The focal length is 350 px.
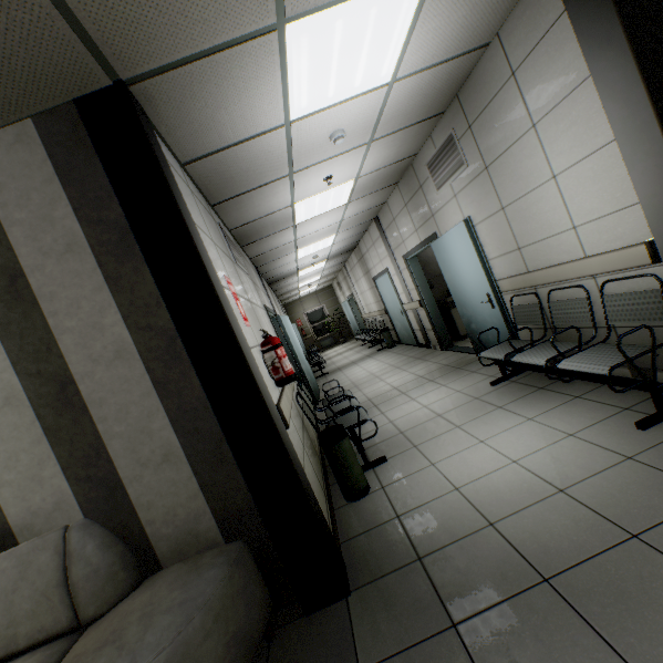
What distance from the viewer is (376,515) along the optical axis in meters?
2.81

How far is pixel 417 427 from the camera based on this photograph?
13.7ft

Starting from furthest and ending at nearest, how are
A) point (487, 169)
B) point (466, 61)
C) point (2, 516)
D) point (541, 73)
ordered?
point (487, 169) → point (466, 61) → point (541, 73) → point (2, 516)

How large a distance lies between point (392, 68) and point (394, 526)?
11.9ft

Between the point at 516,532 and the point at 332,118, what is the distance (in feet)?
11.7

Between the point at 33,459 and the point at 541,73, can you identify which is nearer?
the point at 33,459

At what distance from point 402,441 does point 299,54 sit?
361 centimetres

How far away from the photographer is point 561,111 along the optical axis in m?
2.90

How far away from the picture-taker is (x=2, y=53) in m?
1.61

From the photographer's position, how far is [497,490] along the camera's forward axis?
2512 mm

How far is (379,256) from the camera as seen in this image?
9.26 m

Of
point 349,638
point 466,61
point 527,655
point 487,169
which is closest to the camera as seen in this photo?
point 527,655

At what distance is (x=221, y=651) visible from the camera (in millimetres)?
1635

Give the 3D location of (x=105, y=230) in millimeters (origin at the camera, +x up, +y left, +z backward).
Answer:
(580, 1304, -2031)

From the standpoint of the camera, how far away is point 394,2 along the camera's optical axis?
2.32 metres

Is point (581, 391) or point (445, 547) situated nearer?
point (445, 547)

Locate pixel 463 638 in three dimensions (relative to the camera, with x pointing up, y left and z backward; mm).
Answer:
(-1412, -605, -1620)

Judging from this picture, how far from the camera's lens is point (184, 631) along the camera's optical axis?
1.56 m

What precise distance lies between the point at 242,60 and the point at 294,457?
99.5 inches

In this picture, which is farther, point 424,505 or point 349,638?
point 424,505

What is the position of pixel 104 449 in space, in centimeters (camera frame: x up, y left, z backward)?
(-69, 132, -203)

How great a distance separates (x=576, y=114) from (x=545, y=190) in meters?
0.69

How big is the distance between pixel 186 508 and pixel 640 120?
3.79 metres
